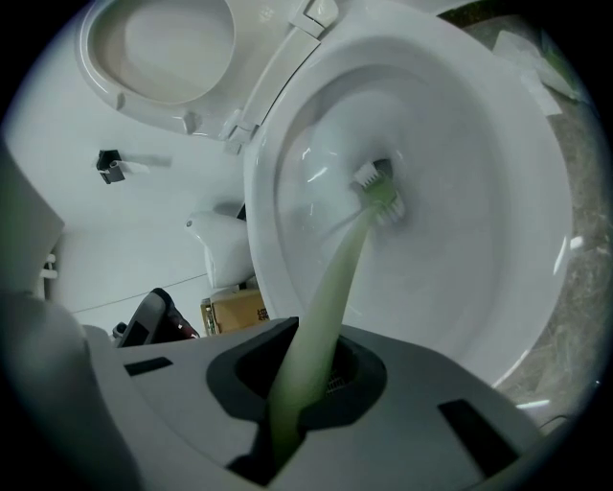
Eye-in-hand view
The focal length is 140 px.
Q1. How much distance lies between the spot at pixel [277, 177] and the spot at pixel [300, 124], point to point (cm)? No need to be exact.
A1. roughly 11 centimeters

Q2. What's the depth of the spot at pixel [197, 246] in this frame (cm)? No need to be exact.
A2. roughly 149 centimeters

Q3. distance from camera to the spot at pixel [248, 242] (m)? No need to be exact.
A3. roughly 1.18 meters

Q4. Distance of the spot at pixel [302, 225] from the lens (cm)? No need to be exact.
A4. roughly 29 centimeters

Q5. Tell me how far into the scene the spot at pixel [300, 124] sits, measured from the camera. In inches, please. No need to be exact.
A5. roughly 9 inches

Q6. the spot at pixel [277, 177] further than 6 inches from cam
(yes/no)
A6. yes

